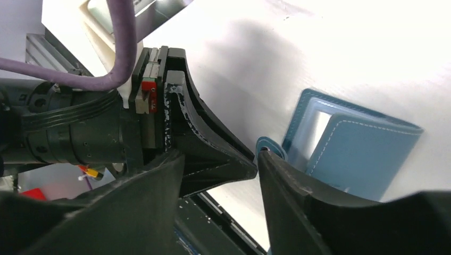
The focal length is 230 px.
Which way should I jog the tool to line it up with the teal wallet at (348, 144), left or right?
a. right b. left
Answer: a
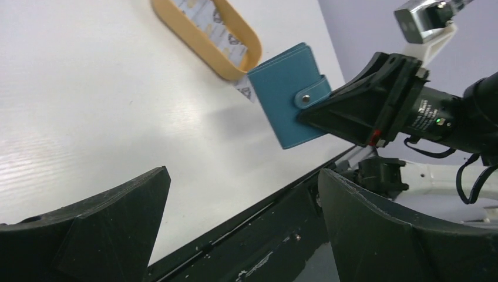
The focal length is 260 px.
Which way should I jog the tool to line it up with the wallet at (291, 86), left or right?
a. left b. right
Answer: b
